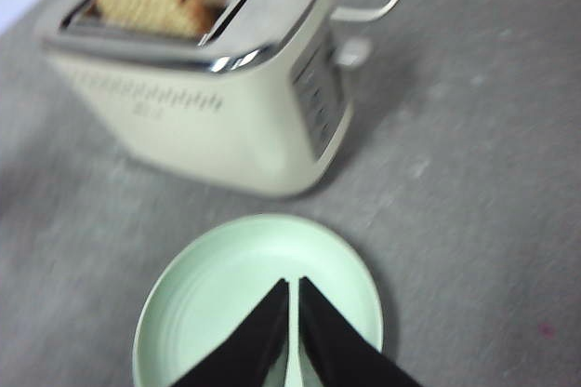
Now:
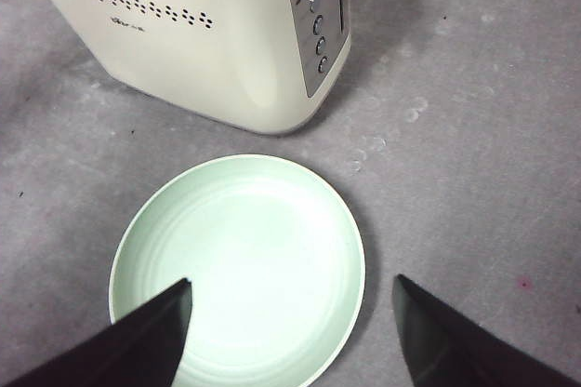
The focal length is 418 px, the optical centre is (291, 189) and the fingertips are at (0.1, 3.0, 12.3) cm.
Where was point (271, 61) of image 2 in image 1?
[277, 133]
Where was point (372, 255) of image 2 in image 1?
[389, 307]
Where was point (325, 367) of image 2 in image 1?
out of view
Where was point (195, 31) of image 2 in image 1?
[207, 113]
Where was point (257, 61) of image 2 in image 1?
[264, 134]
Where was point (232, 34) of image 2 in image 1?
[240, 114]
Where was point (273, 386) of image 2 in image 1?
out of view
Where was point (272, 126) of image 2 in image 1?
[284, 188]
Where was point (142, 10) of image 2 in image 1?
[161, 99]
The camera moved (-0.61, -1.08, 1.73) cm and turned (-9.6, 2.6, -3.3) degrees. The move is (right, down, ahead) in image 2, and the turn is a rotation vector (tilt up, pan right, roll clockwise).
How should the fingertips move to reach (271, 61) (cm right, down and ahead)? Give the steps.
Same point in image 1: (277, 133)
Lens distortion: small
Without the rotation = (277, 133) rotated by (9.6, -2.6, 3.3) degrees = (262, 58)
Parallax in x = 262 − 271 = -9 px, too small to triangulate
Depth by eye ≈ 30.4 cm
Right of the camera = (x − centre x) × depth / focal length = (271 − 291) × 30.4 / 418 = -1.5 cm
Down from the camera = (y − centre y) × depth / focal length = (61 − 189) × 30.4 / 418 = -9.3 cm
From the fingertips = (right, down, depth) − fingertips = (-1.5, -9.3, 30.4) − (0.1, 3.0, 12.3) = (-1.6, -12.3, 18.1) cm
Is that point where the fingertips would close? no
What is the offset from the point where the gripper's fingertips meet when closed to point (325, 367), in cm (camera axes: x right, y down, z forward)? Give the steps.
Same point in image 1: out of view, so can't triangulate
Depth by eye ≈ 28.2 cm
Right of the camera = (x − centre x) × depth / focal length = (325 − 291) × 28.2 / 418 = 2.3 cm
Down from the camera = (y − centre y) × depth / focal length = (367 − 189) × 28.2 / 418 = 12.0 cm
From the fingertips = (right, down, depth) − fingertips = (2.3, 12.0, 28.2) − (0.1, 3.0, 12.3) = (2.2, 9.0, 15.9) cm
Is that point where the fingertips would close? no
